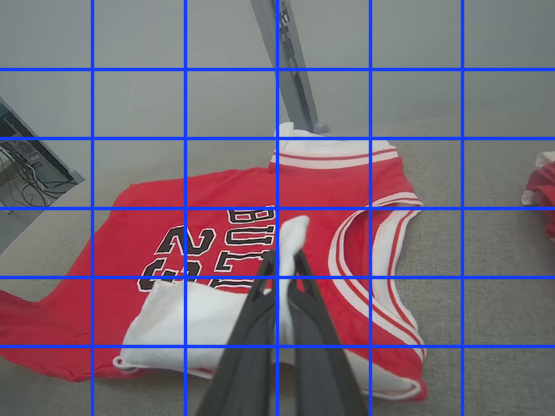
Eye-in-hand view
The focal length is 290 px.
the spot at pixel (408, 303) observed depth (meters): 0.203
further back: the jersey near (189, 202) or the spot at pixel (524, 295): jersey near (189, 202)
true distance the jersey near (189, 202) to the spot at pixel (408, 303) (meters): 0.290
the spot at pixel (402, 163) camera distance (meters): 0.322
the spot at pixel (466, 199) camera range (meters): 0.255
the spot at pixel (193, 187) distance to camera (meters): 0.412
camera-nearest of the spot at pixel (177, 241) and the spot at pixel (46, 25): spot at pixel (177, 241)
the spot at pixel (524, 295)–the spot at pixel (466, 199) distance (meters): 0.099
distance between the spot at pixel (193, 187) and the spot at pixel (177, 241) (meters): 0.106
